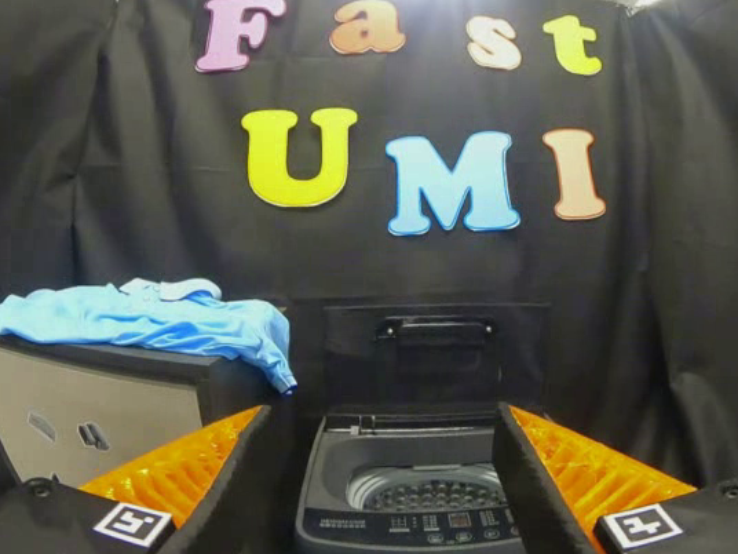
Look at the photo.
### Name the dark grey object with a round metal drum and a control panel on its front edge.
It is a top-loading washing machine.

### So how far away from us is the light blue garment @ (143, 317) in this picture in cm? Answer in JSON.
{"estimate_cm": 46.0}

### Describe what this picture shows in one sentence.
A gripper with two orange-lined fingers faces an open top-loading washing machine, with a light blue garment lying on a cabinet to the left and colourful letters spelling "Fast UMI" on a black curtain behind.

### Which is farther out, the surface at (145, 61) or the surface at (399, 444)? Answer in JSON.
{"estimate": "surface at (145, 61)"}

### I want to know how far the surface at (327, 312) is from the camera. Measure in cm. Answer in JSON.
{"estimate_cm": 67.9}

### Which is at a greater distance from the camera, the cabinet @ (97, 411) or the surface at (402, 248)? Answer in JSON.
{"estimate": "surface at (402, 248)"}

